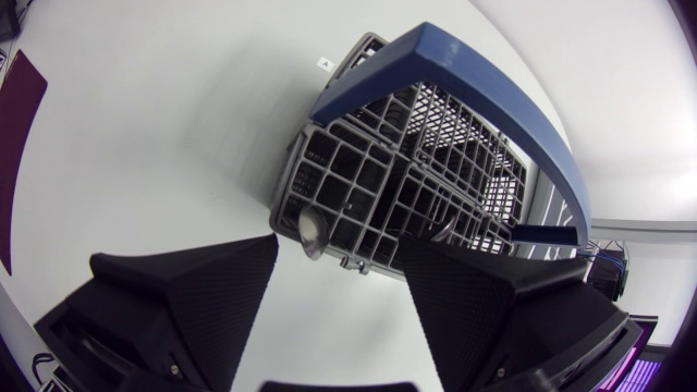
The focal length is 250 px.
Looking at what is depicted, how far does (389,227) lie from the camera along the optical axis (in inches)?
6.18

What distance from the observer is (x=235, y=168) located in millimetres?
233

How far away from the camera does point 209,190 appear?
0.732ft

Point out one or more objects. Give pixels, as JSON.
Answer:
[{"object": "metal spoon", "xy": [313, 230]}]

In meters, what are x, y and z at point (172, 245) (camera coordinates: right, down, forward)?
(-0.171, 0.070, 0.206)

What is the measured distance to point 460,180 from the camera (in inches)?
6.74

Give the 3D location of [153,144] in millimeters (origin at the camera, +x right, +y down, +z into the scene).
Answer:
(-193, -35, 204)

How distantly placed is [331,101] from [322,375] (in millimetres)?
326

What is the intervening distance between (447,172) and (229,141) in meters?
0.203

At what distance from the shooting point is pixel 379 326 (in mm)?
276

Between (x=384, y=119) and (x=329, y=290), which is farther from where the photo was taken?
(x=329, y=290)

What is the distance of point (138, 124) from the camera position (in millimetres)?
198

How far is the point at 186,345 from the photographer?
0.043 metres

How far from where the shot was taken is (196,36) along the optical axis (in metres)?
0.219

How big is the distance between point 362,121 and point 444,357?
129 millimetres

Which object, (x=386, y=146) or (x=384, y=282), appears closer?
(x=386, y=146)

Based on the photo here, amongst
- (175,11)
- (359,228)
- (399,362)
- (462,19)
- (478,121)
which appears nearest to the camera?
(359,228)

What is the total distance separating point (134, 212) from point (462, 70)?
0.291 m
